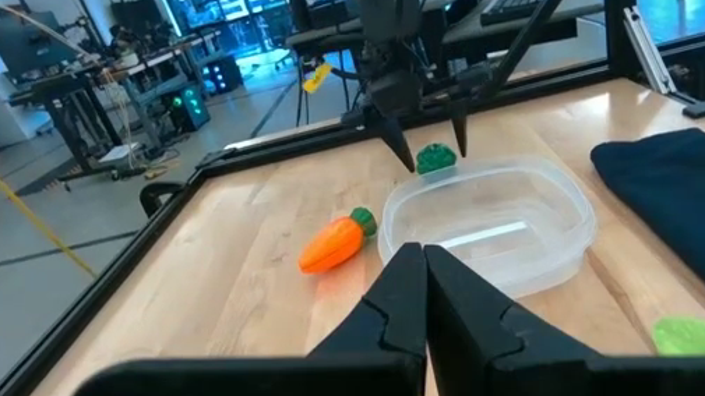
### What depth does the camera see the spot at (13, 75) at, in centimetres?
Roughly 365.8 centimetres from the viewpoint.

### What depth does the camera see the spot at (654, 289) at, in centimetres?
Roughly 30.9 centimetres from the viewpoint.

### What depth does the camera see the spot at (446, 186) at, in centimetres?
Roughly 46.8 centimetres from the viewpoint.

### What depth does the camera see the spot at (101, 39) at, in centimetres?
Roughly 381.9 centimetres from the viewpoint.

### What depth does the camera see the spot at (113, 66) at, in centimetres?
Roughly 375.0 centimetres from the viewpoint.

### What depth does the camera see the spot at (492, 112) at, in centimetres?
Roughly 71.2 centimetres from the viewpoint.

